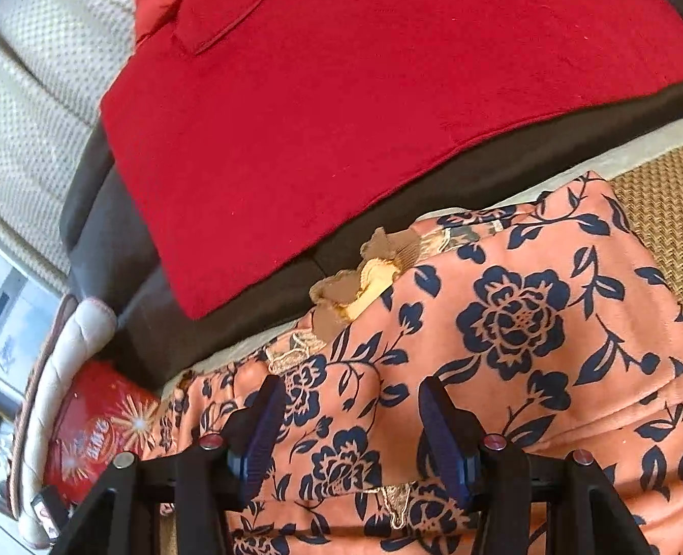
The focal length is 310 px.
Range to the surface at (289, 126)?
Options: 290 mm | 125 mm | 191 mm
290 mm
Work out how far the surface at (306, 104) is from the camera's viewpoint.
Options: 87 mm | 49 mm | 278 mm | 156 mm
278 mm
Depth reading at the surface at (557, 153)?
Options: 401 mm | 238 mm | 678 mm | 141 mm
238 mm
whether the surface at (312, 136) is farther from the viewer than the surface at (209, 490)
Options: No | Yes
Yes
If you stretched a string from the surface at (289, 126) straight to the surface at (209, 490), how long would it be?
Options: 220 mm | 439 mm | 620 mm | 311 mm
311 mm
